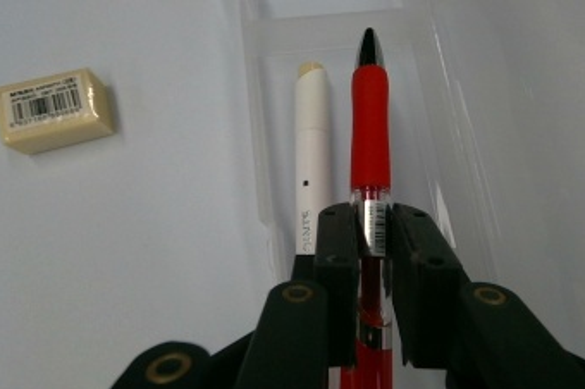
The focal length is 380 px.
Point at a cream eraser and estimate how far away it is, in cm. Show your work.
Pixel: (54, 111)
Opposite edges: (45, 78), (60, 147)
Apparent span = √((60 - 45)² + (147 - 78)²) = 71 px
Physical span ≈ 2.5 cm
Depth = focal length · physical span / apparent span = 380 · 2.5 / 71 = 13.4 cm
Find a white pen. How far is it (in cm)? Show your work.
Pixel: (314, 198)
Opposite edges: (297, 158), (330, 158)
Apparent span = 330 - 297 = 33 px
Physical span ≈ 1.2 cm
Depth = focal length · physical span / apparent span = 380 · 1.2 / 33 = 13.8 cm
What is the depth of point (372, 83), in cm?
9.3
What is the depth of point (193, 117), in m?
0.147
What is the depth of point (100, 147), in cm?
14.3
